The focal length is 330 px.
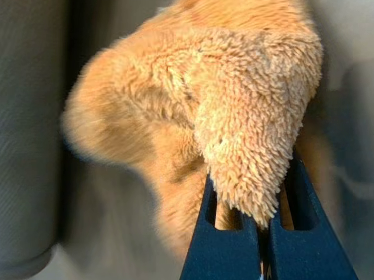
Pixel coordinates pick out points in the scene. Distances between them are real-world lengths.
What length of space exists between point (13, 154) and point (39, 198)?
55mm

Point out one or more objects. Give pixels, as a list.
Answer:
- cloth (224,109)

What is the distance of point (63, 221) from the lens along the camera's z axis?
0.338 m

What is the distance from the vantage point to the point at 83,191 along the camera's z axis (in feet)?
0.926

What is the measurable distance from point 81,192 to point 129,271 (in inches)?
3.08

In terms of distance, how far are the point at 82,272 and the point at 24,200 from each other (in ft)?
0.386

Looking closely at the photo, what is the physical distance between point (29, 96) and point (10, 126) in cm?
2.5

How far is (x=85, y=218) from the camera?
297mm

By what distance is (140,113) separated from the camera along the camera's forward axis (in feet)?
0.478

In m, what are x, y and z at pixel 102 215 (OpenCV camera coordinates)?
(-0.067, 0.061, 0.269)

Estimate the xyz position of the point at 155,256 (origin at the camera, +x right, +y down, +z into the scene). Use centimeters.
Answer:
(-2.1, 8.0, 22.7)

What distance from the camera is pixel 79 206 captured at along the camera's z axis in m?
0.299

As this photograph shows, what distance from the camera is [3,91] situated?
212 mm

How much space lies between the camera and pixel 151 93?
13.2cm

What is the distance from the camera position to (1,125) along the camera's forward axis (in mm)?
224
